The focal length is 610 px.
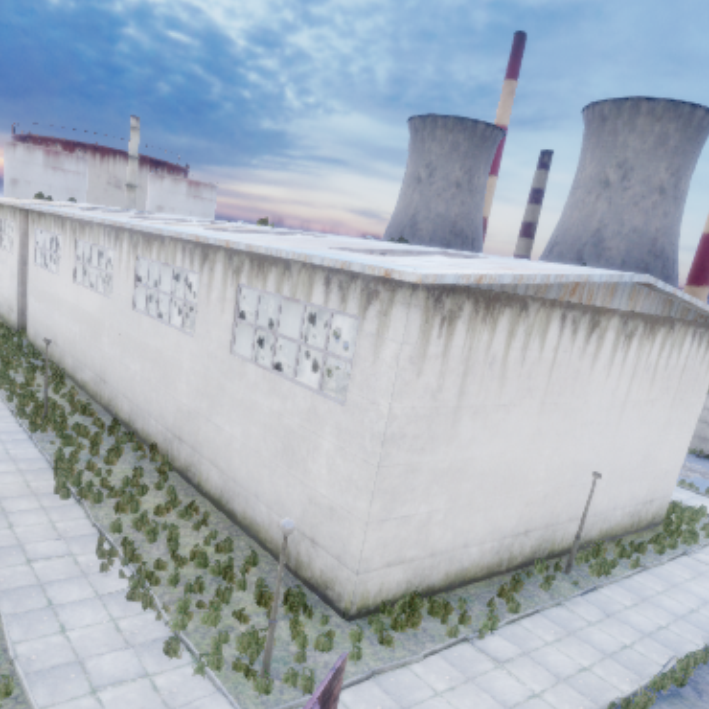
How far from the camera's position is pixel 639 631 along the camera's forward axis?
1582 centimetres

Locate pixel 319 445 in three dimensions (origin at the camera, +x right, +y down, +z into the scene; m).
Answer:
(-0.89, 2.30, 14.85)

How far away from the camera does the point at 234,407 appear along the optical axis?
18015 millimetres

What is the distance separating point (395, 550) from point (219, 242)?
999cm

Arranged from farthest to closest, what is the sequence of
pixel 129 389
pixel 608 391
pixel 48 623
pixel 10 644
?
1. pixel 129 389
2. pixel 608 391
3. pixel 48 623
4. pixel 10 644

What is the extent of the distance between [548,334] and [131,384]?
1631cm

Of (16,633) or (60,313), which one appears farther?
(60,313)

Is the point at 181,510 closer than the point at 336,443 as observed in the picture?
No

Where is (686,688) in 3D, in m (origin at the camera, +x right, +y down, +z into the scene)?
(7.68, 7.76, 13.60)

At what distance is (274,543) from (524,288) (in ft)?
30.1

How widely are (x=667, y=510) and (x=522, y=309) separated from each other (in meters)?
14.9

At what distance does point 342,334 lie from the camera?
2618 inches

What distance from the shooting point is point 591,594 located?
57.1 feet

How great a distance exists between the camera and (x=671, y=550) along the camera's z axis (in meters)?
21.9

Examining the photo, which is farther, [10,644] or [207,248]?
[207,248]

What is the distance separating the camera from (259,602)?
1378cm

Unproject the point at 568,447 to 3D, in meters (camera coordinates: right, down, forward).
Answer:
(6.28, 2.85, 18.23)

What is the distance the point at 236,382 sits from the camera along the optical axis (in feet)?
58.9

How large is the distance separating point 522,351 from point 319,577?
298 inches

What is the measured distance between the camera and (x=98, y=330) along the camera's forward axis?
89.9ft

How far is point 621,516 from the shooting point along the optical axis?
2189 centimetres

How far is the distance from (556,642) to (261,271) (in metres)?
12.3

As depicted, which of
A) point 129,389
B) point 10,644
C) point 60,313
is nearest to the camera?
point 10,644
